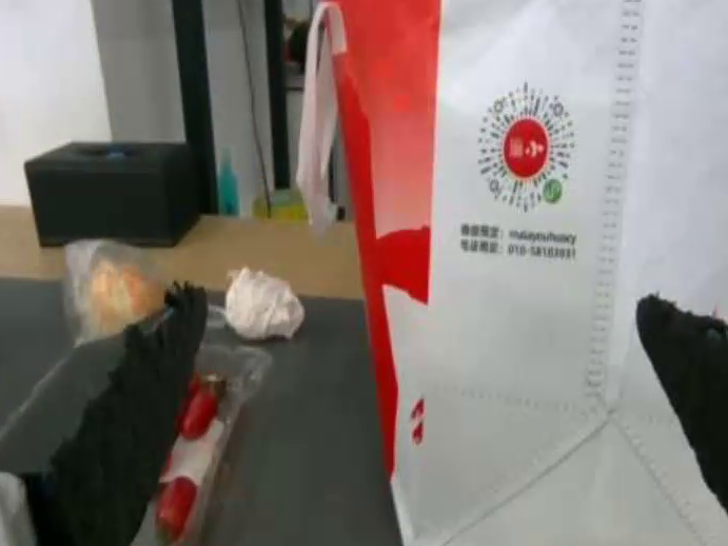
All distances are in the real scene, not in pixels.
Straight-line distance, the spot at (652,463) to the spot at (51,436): 28.9 centimeters.
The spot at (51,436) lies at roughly 7.9 centimeters from the camera.
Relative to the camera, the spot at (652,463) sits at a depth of 27.1 centimeters.
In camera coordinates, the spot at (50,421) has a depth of 8.1 centimeters.
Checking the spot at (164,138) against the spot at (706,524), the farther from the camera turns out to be the spot at (164,138).
